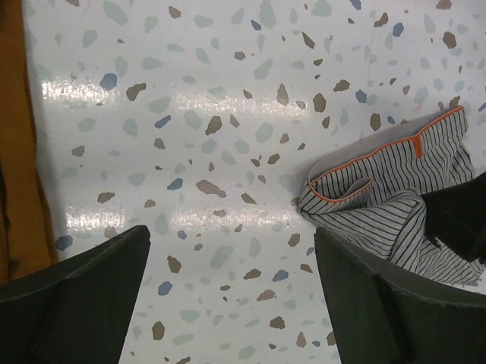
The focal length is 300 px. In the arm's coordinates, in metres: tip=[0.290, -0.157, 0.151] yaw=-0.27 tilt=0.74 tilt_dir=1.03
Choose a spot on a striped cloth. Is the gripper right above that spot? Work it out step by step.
Striped cloth: pixel (361, 193)
Spot straight below the gripper: (201, 190)
Error right in the picture ≈ 0.159 m
Error up in the picture ≈ -0.005 m
Picture right, in the arm's axes = (cos(yaw), sin(yaw)) = (cos(-0.27), sin(-0.27)) = (0.964, -0.267)
Picture up, in the arm's axes = (-sin(yaw), cos(yaw)) = (0.267, 0.964)
Move = error right * picture right + error up * picture up = 0.159 * (0.964, -0.267) + (-0.005) * (0.267, 0.964) = (0.152, -0.047) m
Goal = tip + move = (0.290, -0.157) + (0.152, -0.047) = (0.442, -0.204) m
Length of the move = sqrt(0.152^2 + (-0.047)^2) = 0.159 m
Lined up (within 0.02 m)? 0.159 >= 0.02, so no
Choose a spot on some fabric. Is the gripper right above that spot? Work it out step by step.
Fabric: pixel (27, 246)
Spot straight below the gripper: (201, 190)
Error right in the picture ≈ -0.138 m
Error up in the picture ≈ -0.035 m
Picture right, in the arm's axes = (cos(yaw), sin(yaw)) = (cos(-0.27), sin(-0.27)) = (0.964, -0.267)
Picture up, in the arm's axes = (-sin(yaw), cos(yaw)) = (0.267, 0.964)
Move = error right * picture right + error up * picture up = -0.138 * (0.964, -0.267) + (-0.035) * (0.267, 0.964) = (-0.142, 0.003) m
Goal = tip + move = (0.290, -0.157) + (-0.142, 0.003) = (0.148, -0.154) m
Length of the move = sqrt((-0.142)^2 + 0.003^2) = 0.142 m
Lined up (within 0.02 m)? 0.142 >= 0.02, so no
